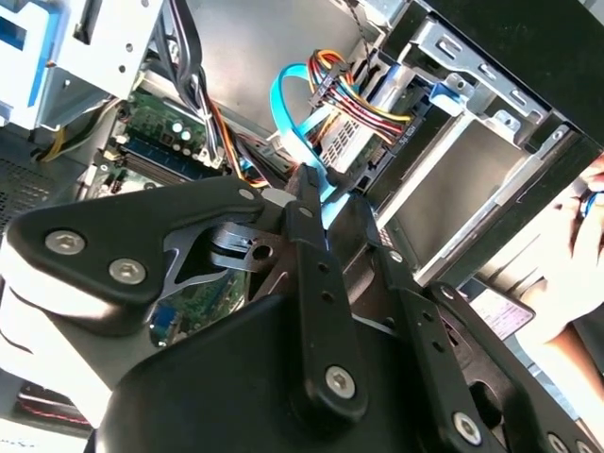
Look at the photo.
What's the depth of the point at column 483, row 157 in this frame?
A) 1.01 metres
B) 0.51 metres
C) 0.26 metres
C
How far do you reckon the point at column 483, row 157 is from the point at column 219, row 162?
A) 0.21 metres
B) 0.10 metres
A
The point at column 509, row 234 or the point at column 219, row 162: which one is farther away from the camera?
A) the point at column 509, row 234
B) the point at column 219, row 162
B
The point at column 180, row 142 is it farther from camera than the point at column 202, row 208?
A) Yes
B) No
A
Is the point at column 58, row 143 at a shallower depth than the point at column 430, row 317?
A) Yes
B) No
B
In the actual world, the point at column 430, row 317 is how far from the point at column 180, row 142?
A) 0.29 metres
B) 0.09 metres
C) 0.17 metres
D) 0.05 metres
A
